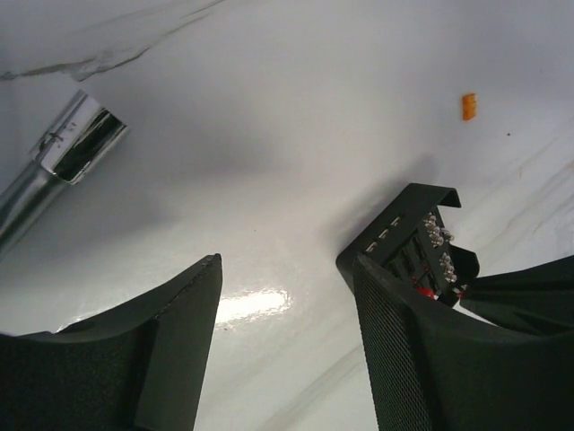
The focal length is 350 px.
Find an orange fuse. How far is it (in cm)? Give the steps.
Location: (469, 99)
Opposite edges: (469, 93), (469, 119)
Apparent span = 119 − 93 = 26 px
Real span ≈ 2.0 cm
Depth = focal length × real span ÷ apparent span = 350 × 2.0 ÷ 26 = 26.9 cm
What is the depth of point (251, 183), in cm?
19.0
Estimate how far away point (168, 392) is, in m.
0.085
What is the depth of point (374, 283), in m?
0.112
